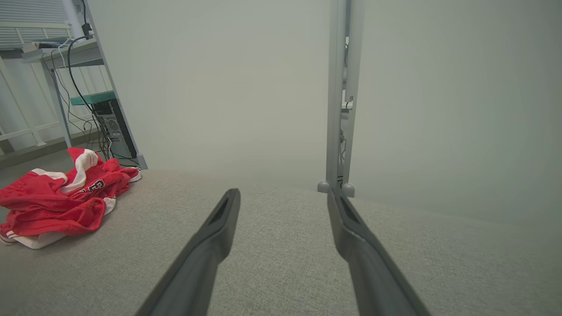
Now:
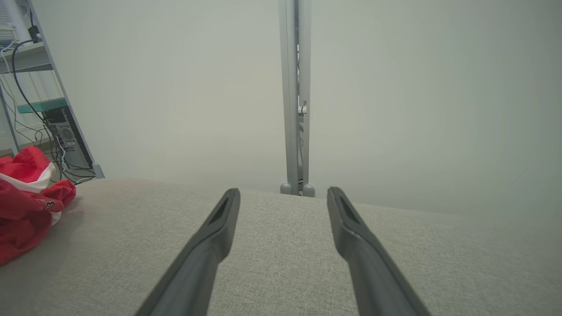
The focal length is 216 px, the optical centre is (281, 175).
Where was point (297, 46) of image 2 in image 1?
[346, 38]
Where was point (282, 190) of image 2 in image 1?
[319, 188]
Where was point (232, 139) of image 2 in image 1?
[272, 135]
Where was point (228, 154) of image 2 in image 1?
[266, 150]
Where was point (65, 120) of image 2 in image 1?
[111, 112]
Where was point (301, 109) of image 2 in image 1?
[346, 105]
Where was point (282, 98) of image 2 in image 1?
[327, 93]
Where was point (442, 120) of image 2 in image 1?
[509, 121]
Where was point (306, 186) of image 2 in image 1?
[346, 185]
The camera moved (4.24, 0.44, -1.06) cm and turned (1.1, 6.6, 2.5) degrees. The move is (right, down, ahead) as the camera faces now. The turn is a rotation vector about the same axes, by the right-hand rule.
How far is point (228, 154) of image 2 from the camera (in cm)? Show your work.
Same point in image 1: (266, 150)
Lens distortion: small
Without the rotation = (266, 150) rotated by (-1.1, -6.6, -2.5) degrees = (240, 155)
Disparity in x = 240 − 228 = 12 px
Pixels from centre = 240 − 281 = -41 px
Depth = (focal length × move right − pixels from centre × move ahead) ÷ disparity = (216 × 4.24 − (-41) × (-1.06)) ÷ 12 = (915.84 − 43.46) ÷ 12 = 872.38 ÷ 12 = 72.7 cm
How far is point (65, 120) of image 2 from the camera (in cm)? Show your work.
Same point in image 1: (111, 112)
Lens distortion: too large to triangulate
Depth by eye ≈ 133.1 cm
